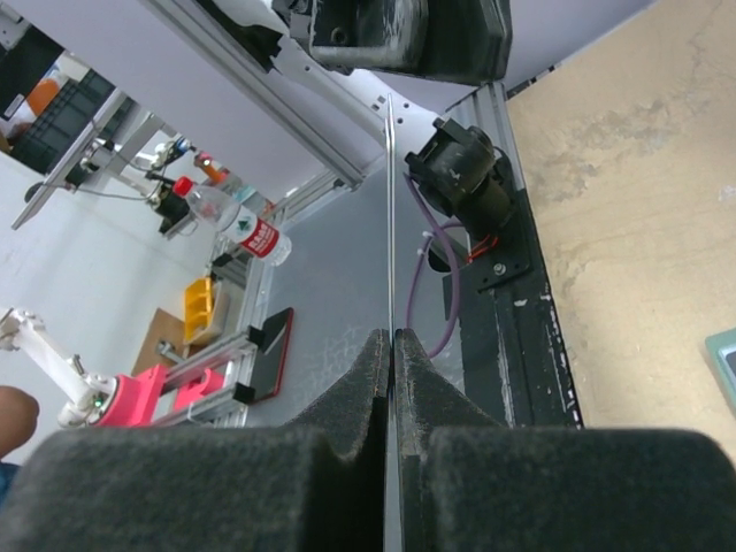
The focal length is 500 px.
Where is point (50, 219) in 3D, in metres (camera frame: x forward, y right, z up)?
(2.704, -1.662, 0.297)

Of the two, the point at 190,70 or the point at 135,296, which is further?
the point at 135,296

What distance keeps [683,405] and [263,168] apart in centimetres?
91.7

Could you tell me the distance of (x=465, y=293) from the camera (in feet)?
1.917

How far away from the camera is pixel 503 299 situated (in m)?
0.543

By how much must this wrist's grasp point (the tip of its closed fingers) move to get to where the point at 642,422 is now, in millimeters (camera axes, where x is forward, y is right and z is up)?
(235, 213, -100)

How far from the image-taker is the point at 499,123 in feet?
2.359

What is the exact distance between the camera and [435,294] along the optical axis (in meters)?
0.622

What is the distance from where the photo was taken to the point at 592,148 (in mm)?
570

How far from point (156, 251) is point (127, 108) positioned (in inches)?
80.93

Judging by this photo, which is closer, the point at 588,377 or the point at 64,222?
the point at 588,377

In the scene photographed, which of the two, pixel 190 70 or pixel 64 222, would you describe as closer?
pixel 190 70

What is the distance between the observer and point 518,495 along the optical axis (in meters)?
0.030

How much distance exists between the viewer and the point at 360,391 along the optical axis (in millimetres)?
93

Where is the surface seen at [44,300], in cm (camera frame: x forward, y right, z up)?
(253.4, -158.9, -12.3)

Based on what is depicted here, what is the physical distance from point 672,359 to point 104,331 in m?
2.839

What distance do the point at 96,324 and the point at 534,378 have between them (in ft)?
8.952

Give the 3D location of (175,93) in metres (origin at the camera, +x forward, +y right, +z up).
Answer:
(0.941, -0.352, 0.335)

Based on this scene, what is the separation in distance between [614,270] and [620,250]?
24 millimetres

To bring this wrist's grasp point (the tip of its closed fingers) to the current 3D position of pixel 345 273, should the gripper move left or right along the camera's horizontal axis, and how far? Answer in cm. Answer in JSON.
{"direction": "left", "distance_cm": 4.2}

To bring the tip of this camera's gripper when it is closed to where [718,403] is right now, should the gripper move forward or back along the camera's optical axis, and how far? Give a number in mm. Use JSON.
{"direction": "forward", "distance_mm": 204}

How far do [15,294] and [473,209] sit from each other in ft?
8.548

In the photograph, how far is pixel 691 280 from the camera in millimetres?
414

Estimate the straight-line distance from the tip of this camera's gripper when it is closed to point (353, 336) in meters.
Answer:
0.555

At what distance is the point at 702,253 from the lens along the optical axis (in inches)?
16.49

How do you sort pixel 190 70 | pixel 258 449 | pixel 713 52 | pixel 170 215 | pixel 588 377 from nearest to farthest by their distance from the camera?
pixel 258 449 → pixel 588 377 → pixel 713 52 → pixel 190 70 → pixel 170 215

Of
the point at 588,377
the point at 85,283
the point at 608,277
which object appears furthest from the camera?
the point at 85,283
